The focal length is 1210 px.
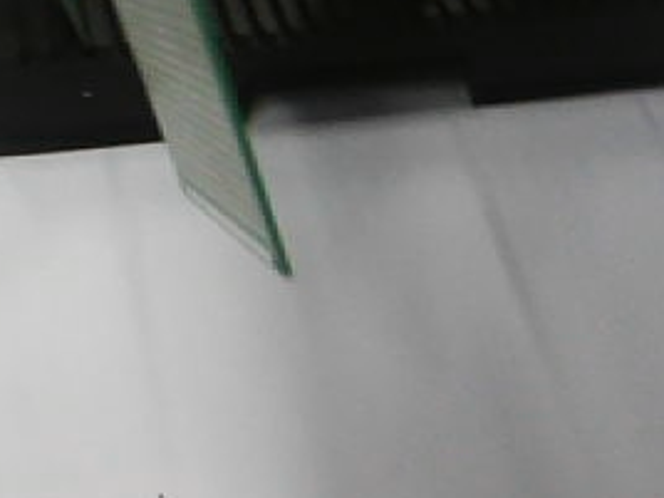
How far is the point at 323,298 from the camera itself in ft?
1.222

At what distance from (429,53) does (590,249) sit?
8.4 cm

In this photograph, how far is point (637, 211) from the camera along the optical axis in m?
0.410

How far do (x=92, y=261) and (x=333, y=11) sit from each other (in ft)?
0.385

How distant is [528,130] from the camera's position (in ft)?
1.391

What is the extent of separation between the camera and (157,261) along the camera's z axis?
37.1cm

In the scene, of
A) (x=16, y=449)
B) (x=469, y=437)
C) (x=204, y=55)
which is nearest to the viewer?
(x=204, y=55)

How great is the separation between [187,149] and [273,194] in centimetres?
12.1

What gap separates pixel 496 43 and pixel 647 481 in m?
0.153

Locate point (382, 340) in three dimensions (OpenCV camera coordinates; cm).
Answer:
(1.5, 2.8, 36.7)

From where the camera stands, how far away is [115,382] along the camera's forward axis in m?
0.344

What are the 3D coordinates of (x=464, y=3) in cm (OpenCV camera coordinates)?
(4.3, -8.1, 41.4)

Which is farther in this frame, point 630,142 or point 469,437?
point 630,142

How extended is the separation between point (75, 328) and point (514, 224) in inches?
5.72

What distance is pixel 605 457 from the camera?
1.168ft

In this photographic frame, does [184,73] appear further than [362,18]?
No

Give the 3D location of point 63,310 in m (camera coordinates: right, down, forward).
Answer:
(-0.080, 0.018, 0.356)

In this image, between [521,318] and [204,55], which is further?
[521,318]

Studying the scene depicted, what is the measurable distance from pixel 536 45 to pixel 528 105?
0.068 ft

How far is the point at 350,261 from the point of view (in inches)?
15.05

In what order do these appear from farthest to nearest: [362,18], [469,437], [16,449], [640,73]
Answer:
[640,73]
[362,18]
[469,437]
[16,449]

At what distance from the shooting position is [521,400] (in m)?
0.363

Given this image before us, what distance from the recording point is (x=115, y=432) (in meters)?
0.335
